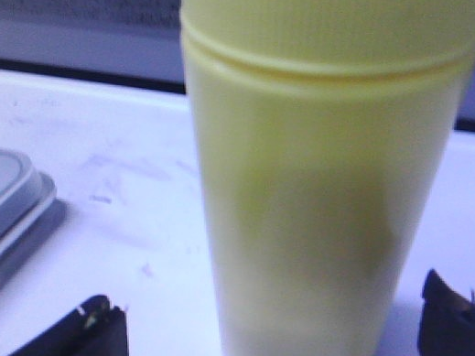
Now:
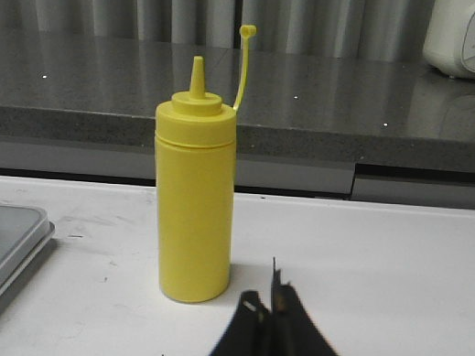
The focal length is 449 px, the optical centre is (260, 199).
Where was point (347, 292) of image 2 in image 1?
out of view
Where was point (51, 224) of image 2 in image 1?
[48, 181]
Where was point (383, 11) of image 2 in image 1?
out of view
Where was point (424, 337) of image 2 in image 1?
out of view
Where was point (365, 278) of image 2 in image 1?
out of view
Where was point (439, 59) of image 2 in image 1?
out of view
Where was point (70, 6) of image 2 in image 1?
out of view
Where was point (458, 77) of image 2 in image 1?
out of view
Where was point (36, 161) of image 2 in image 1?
[73, 54]
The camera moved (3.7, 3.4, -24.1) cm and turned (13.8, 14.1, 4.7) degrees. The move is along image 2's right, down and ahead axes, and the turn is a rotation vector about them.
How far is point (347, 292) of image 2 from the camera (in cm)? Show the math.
In image 1: out of view, so can't triangulate
Estimated depth: about 42.5 cm
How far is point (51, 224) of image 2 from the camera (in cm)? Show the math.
In image 1: (48, 181)
Lens distortion: small
Corrected for the turn = (48, 181) rotated by (-13.8, -14.1, -4.7) degrees = (-113, 324)
Parallax in x = -113 - 51 = -164 px
Pixels from centre = -113 - 260 = -373 px
Depth = (focal length * move right - pixels from centre * move ahead) / parallax = (449 * 3.7 - (-373) * (-24.1)) / (-164) = (1661.3 - 8989.3) / (-164) = -7328 / (-164) = 44.7 cm
